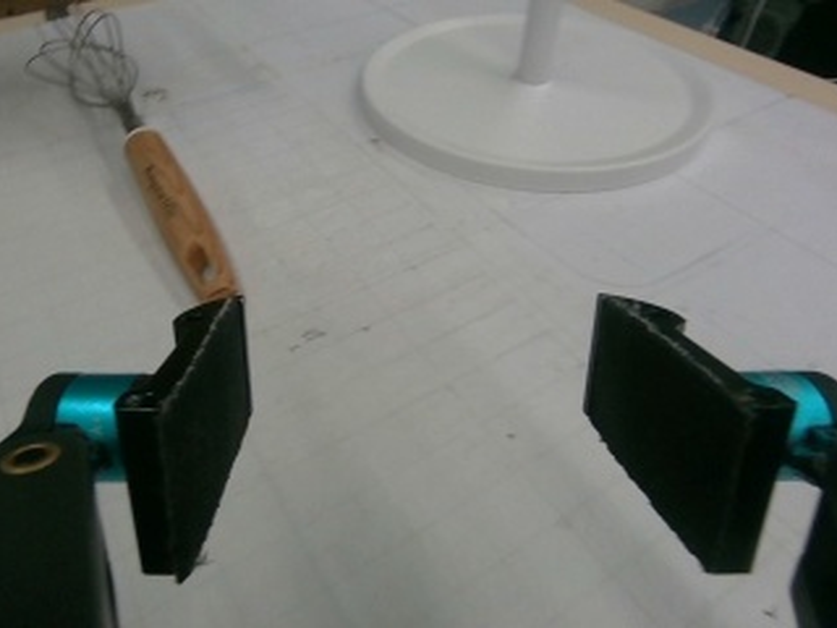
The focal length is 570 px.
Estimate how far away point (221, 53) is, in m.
0.409
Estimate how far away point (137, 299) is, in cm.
23.7
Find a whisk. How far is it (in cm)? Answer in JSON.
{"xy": [82, 61], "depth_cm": 40.8}
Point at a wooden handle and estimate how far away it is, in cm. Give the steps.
Location: (179, 210)
Opposite edges: (157, 225), (200, 204)
Apparent size = √((200 − 157)² + (225 − 204)²) = 48 px
Real size ≈ 2.1 cm
Depth = focal length × real size ÷ apparent size = 570 × 2.1 ÷ 48 = 24.9 cm
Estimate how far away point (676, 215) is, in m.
0.268
